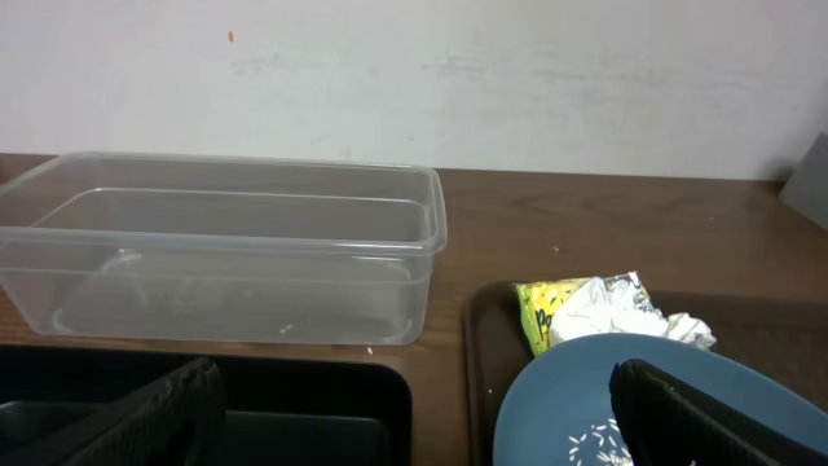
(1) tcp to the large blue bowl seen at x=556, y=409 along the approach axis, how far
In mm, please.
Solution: ~113 mm
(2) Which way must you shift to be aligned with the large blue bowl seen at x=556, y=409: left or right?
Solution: Right
